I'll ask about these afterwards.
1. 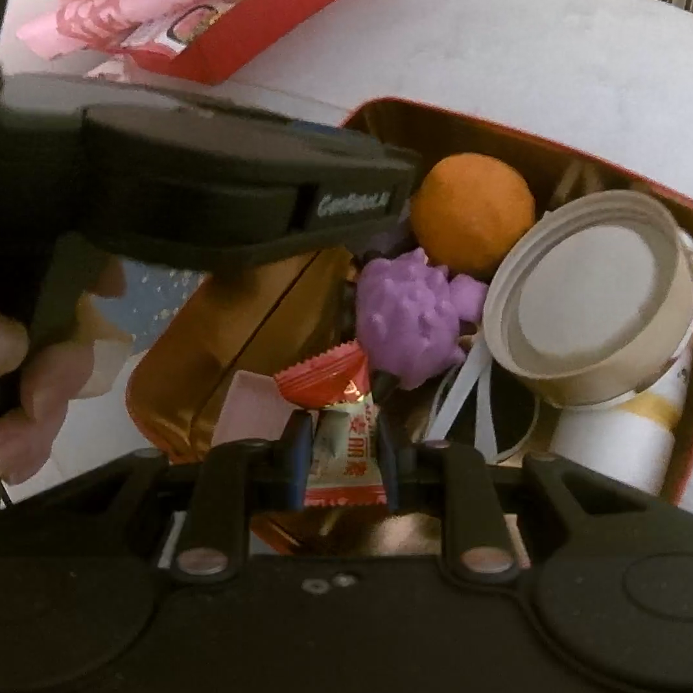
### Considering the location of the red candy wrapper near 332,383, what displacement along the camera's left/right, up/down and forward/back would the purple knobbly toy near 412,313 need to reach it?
27 millimetres to the left / 19 millimetres down / 33 millimetres back

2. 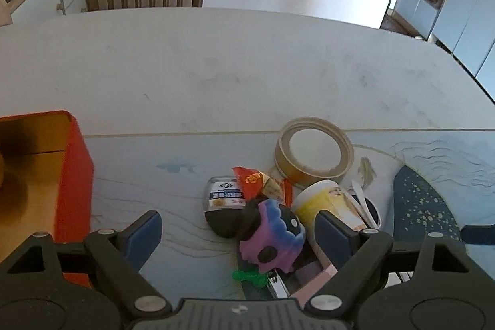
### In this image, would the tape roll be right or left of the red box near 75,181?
right

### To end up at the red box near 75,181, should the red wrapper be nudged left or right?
left

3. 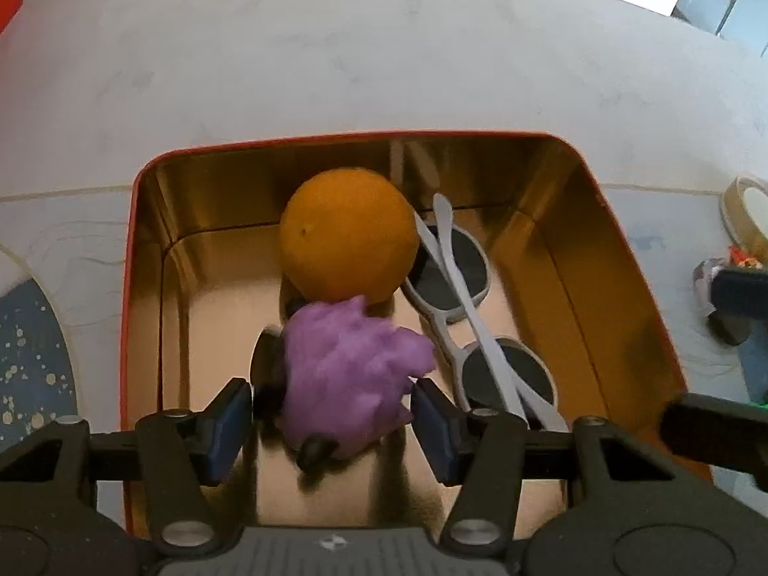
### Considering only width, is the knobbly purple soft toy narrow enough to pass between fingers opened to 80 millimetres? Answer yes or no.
yes

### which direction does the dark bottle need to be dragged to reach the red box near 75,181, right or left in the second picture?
left

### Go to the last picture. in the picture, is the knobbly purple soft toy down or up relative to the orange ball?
down

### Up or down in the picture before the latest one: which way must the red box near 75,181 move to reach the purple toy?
down

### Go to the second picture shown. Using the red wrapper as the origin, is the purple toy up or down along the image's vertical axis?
down

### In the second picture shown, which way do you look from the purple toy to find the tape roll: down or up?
up

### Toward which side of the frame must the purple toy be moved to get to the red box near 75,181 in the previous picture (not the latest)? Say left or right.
left

